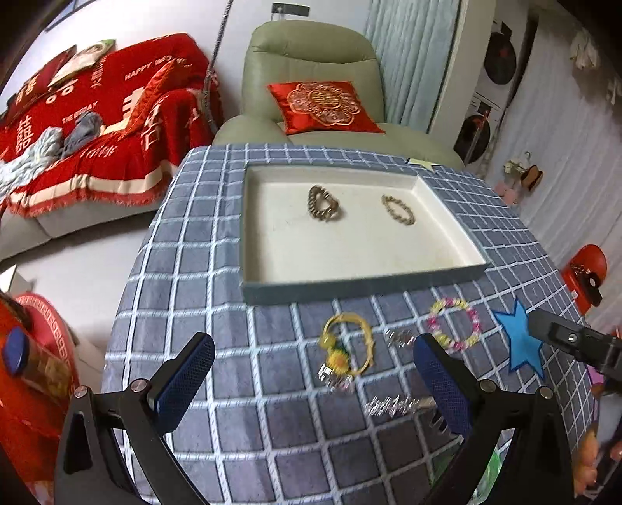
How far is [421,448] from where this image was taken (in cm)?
13.7

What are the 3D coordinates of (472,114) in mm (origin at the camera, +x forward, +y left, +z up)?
(1280, -1240, 1184)

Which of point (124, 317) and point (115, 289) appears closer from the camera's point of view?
point (124, 317)

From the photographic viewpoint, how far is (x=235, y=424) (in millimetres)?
141

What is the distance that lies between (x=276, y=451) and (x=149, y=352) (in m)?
0.132

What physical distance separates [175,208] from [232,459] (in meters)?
0.288

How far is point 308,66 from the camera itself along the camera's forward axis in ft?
2.956

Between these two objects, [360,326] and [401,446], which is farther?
[360,326]

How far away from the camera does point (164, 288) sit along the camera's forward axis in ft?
0.670

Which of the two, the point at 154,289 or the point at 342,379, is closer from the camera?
the point at 342,379

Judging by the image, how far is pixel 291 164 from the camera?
32.6 centimetres

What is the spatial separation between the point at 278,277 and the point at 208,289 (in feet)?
0.225

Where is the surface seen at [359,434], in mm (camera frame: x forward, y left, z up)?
(145, -34, -127)

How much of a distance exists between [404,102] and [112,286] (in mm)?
1715

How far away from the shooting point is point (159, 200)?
2.491 ft

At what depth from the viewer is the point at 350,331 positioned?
20.4cm

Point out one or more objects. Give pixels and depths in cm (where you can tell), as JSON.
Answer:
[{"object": "red cover", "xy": [55, 167]}, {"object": "beaded tan bracelet", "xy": [397, 210]}, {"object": "coiled bronze bracelet", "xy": [323, 203]}, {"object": "red cushion", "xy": [322, 103], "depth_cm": 81.5}, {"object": "blue felt star", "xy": [519, 340]}, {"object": "cream-lined tray", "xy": [361, 286], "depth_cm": 21.1}]

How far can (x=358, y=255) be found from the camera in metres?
0.261
